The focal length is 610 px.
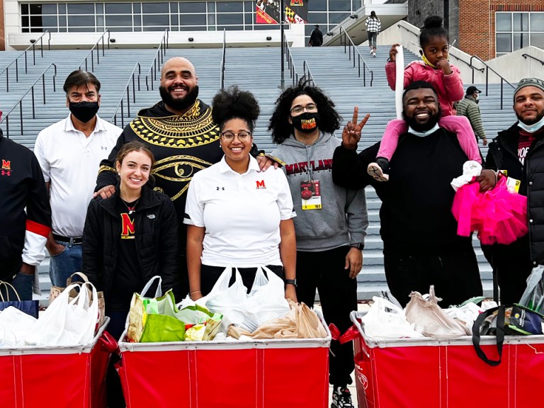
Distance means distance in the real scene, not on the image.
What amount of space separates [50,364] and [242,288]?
1020 millimetres

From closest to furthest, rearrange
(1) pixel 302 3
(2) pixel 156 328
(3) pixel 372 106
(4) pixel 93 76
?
(2) pixel 156 328, (4) pixel 93 76, (3) pixel 372 106, (1) pixel 302 3

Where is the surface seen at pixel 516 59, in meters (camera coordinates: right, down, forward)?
(7.50, -4.44, 19.11)

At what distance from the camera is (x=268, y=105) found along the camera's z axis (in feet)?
46.2

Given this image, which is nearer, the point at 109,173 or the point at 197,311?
the point at 197,311

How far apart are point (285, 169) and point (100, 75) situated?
1644 centimetres

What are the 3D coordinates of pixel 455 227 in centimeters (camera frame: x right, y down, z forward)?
(108, 14, 366)

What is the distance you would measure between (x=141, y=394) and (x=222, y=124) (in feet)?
5.22

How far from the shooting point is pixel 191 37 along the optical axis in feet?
111

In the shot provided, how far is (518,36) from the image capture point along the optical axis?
95.9 ft

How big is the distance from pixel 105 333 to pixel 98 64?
19.2m

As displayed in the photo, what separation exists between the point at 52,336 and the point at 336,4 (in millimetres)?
39463

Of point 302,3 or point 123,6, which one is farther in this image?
point 123,6

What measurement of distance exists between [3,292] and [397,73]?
2.90m

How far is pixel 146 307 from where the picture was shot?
9.77 feet

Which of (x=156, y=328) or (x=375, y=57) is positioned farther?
(x=375, y=57)

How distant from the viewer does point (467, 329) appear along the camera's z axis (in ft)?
9.82

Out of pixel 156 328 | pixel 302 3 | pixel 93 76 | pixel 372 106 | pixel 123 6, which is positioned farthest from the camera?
pixel 123 6

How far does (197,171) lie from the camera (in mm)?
3891

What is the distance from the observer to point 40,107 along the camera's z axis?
552 inches

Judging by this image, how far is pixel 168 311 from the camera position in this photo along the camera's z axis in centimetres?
307

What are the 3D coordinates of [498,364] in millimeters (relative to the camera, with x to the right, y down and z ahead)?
(1042, 740, 2859)

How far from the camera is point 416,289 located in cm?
369
